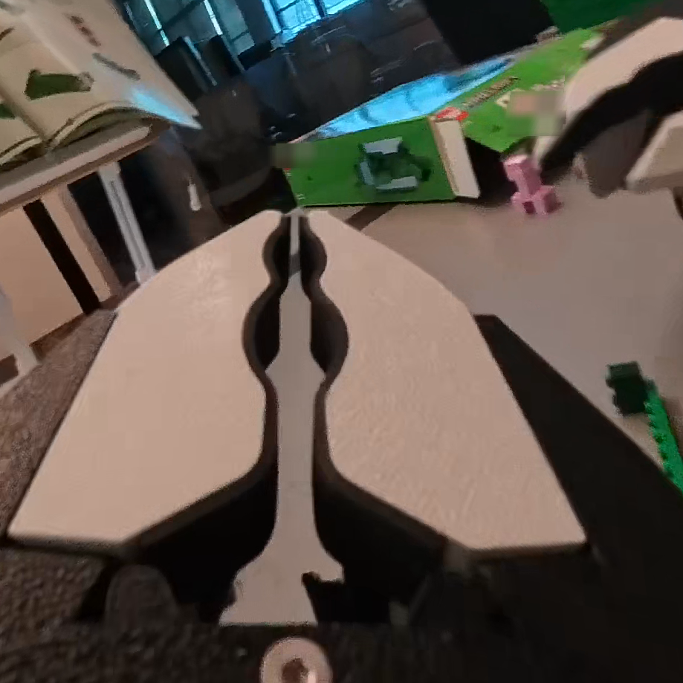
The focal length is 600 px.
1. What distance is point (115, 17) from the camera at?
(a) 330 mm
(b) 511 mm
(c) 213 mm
(b) 511 mm
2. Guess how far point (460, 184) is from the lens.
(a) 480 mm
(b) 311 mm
(a) 480 mm
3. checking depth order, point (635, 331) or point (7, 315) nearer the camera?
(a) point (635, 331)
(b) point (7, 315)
(a) point (635, 331)
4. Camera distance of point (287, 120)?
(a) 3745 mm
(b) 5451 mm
(a) 3745 mm
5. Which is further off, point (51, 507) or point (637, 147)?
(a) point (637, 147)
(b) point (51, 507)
(a) point (637, 147)
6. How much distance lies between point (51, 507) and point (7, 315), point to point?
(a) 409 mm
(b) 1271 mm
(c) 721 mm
(a) 409 mm
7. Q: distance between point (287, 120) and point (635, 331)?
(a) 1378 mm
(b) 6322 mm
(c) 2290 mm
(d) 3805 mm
(d) 3805 mm
